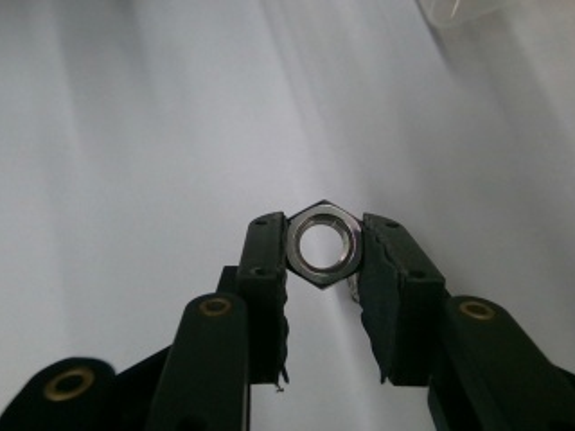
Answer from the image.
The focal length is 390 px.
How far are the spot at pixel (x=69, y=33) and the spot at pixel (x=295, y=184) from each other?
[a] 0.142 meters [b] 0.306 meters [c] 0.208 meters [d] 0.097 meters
[a] 0.142 meters

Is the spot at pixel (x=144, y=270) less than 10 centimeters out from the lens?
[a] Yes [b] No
[b] No

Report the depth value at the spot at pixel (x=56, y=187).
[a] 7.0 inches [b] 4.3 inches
[a] 7.0 inches

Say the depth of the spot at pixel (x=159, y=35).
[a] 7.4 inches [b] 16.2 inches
[a] 7.4 inches

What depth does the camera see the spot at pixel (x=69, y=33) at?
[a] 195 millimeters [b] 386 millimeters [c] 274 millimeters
[a] 195 millimeters

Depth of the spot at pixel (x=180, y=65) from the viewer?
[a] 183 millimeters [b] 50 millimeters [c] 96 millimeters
[a] 183 millimeters

